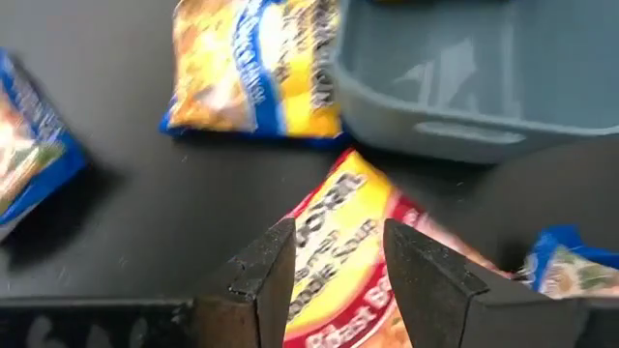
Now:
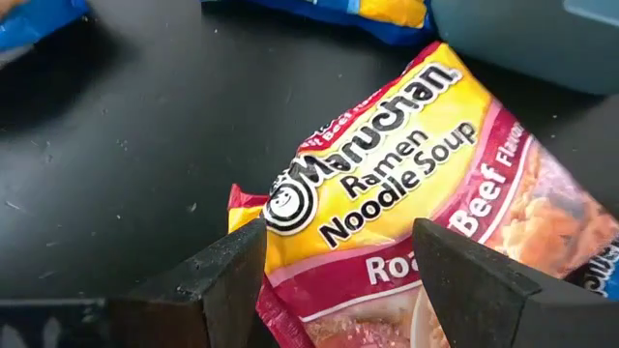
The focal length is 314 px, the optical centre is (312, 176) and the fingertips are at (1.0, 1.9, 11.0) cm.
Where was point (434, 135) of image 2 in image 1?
[347, 231]
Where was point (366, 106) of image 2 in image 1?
[300, 210]
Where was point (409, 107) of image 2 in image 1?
[329, 210]
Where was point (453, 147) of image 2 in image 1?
[362, 239]
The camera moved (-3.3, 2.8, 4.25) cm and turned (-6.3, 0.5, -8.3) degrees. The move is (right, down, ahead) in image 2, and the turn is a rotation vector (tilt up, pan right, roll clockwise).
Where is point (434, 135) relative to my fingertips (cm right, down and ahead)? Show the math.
Same point in image 1: (347, 231)
Lens distortion: small
Without the rotation = (347, 231) rotated by (6.3, -0.5, 8.3) degrees = (338, 200)
Shift in x = 338 − 434 = -96 px
Pixels from centre = 338 − 312 = 26 px
Depth = (focal length × move right − pixels from centre × move ahead) ÷ shift = (314 × (-3.3) − 26 × 4.25) ÷ (-96) = (-1036.2 − 110.5) ÷ (-96) = -1146.7 ÷ (-96) = 11.9 cm
Right of the camera = (x − centre x) × depth ÷ focal length = (434 − 312) × 11.9 ÷ 314 = 4.6 cm
Down from the camera = (y − centre y) × depth ÷ focal length = (135 − 176) × 11.9 ÷ 314 = -1.6 cm
From the fingertips = (right, down, depth) − fingertips = (4.6, -1.6, 11.9) − (1.0, 1.9, 11.0) = (3.6, -3.5, 0.9) cm
Would the fingertips close on that exact spot? no
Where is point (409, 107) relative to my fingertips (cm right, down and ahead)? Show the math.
Same point in image 1: (329, 210)
Lens distortion: small
Without the rotation = (329, 210) rotated by (6.3, -0.5, 8.3) degrees = (324, 177)
Shift in x = 324 − 409 = -85 px
Pixels from centre = 324 − 312 = 12 px
Depth = (focal length × move right − pixels from centre × move ahead) ÷ shift = (314 × (-3.3) − 12 × 4.25) ÷ (-85) = (-1036.2 − 51) ÷ (-85) = -1087.2 ÷ (-85) = 12.8 cm
Right of the camera = (x − centre x) × depth ÷ focal length = (409 − 312) × 12.8 ÷ 314 = 4.0 cm
Down from the camera = (y − centre y) × depth ÷ focal length = (107 − 176) × 12.8 ÷ 314 = -2.8 cm
From the fingertips = (right, down, depth) − fingertips = (4.0, -2.8, 12.8) − (1.0, 1.9, 11.0) = (3.0, -4.7, 1.8) cm
Would the fingertips close on that exact spot? no
